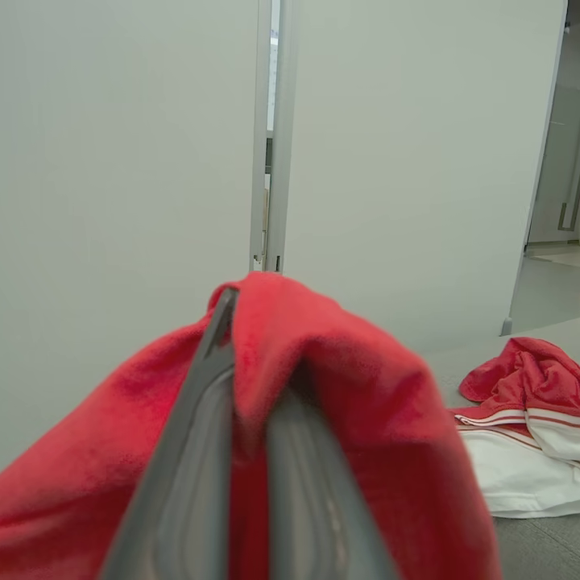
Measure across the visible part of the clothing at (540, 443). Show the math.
Physical span: about 19.9 cm
Endpoints: (497, 357), (575, 512)
Apparent span = sqrt((575 - 497)^2 + (512 - 357)^2) = 174 px
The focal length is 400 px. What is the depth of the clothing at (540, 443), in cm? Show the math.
Depth = focal length * physical span / apparent span = 400 * 19.9 / 174 = 45.7 cm
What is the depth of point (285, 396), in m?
0.072
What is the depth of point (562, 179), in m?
4.232
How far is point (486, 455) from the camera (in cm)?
44.1
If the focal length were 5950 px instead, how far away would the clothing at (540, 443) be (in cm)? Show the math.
Depth = focal length * physical span / apparent span = 5950 * 19.9 / 174 = 680.5 cm
